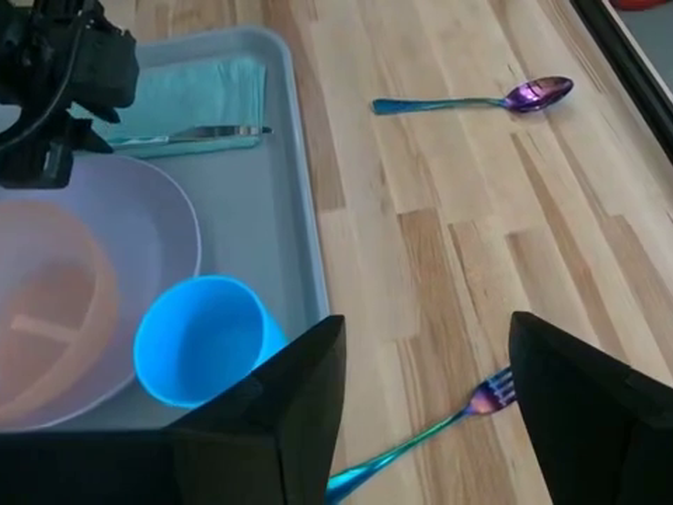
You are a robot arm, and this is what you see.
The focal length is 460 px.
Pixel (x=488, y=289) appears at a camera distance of 15 inches.
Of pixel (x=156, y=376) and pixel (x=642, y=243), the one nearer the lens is pixel (x=156, y=376).
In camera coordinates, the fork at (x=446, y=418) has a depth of 13 inches.
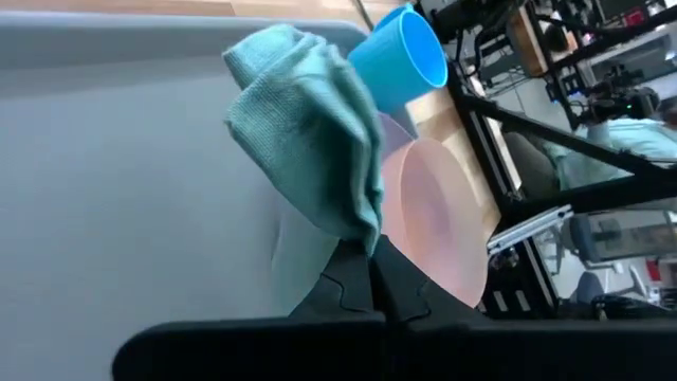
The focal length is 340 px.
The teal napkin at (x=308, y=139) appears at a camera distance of 4 inches.
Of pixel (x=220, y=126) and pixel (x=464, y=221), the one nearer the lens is pixel (x=220, y=126).
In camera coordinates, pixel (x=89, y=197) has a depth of 8 inches.
